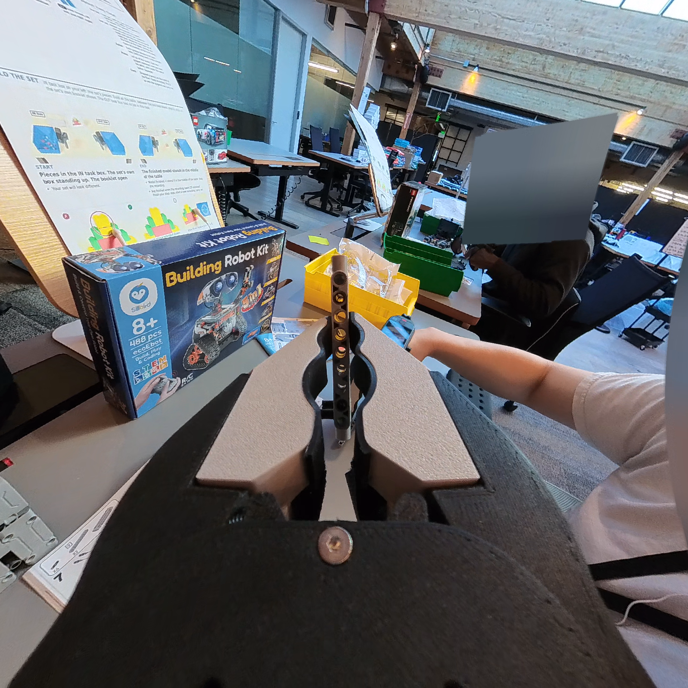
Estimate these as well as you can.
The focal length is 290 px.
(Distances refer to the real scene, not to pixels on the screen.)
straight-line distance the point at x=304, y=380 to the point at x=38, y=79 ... 0.48 m.
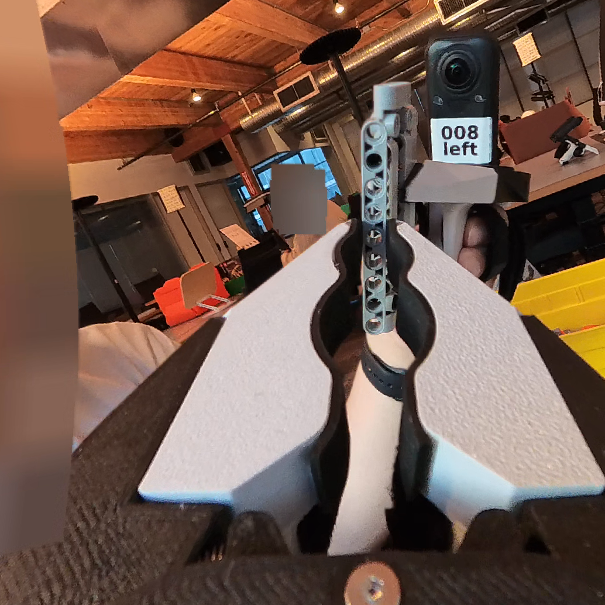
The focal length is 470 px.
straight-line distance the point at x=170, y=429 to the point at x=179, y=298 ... 3.41 m.
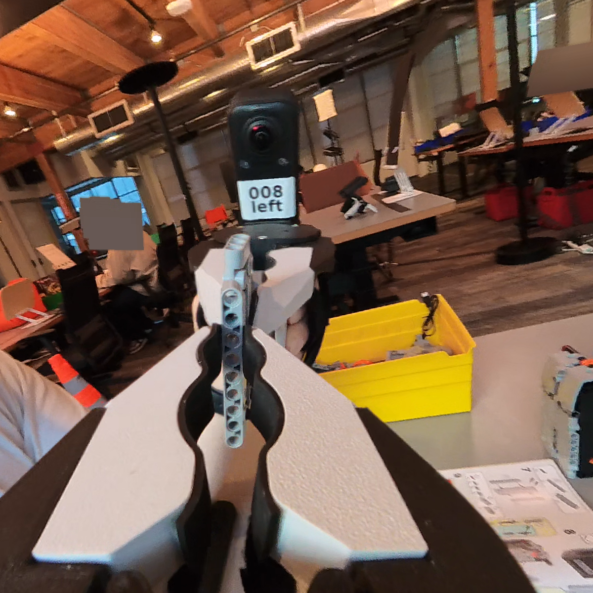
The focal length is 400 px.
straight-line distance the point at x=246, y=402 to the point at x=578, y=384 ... 0.36 m.
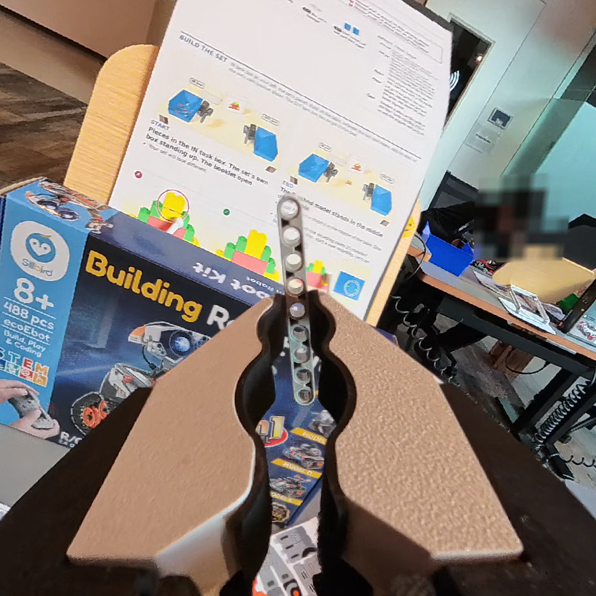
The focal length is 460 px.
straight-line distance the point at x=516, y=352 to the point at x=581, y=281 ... 1.43 m.
